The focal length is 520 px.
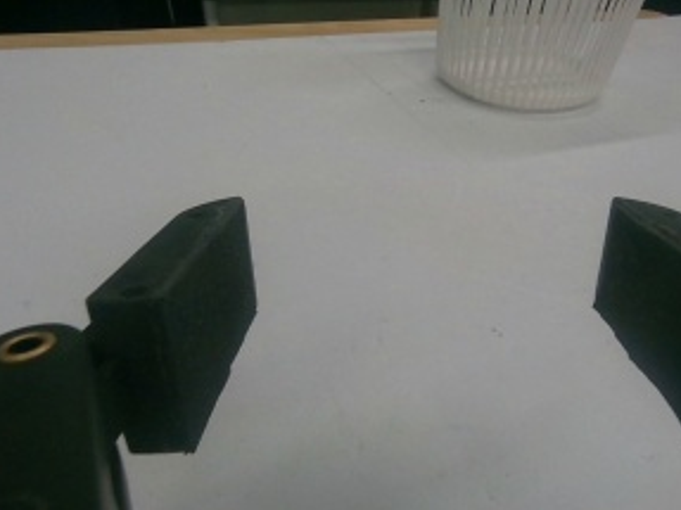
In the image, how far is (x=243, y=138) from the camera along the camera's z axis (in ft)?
0.937

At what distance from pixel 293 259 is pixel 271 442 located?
8.0cm

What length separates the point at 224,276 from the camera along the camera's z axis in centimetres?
9.7

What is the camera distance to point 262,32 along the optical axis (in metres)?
0.485

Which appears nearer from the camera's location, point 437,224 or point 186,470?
point 186,470

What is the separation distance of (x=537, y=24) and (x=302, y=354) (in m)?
0.242

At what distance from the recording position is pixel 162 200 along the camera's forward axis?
23.7 centimetres

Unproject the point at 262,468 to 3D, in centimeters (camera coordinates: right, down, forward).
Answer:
(-2.1, 5.8, 14.1)

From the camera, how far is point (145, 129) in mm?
289

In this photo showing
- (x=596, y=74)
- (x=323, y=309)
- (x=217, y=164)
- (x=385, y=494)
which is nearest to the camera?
(x=385, y=494)

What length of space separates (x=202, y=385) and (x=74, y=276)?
0.134m

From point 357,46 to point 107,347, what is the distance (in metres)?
0.390

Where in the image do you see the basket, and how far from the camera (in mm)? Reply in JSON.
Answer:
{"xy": [539, 41], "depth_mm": 297}

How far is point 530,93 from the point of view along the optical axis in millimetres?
319

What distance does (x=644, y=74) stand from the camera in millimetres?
412

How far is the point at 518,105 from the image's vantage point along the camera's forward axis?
0.324 metres

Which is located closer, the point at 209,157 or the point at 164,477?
the point at 164,477

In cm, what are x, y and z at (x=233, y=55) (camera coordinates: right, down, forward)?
(-7.5, -14.3, 38.3)
